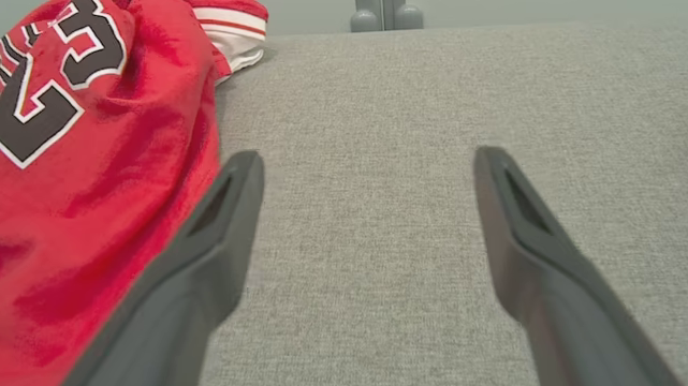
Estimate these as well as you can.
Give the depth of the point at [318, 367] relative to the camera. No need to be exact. Maybe 22 centimeters.
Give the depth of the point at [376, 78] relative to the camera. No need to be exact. Maybe 36 centimeters.
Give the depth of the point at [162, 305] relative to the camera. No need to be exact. Maybe 8 centimeters.
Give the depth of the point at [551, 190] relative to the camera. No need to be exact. Maybe 27 centimeters.
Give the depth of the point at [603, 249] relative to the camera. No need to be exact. Maybe 24 centimeters.
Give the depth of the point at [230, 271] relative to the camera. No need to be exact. Maybe 9 centimeters.
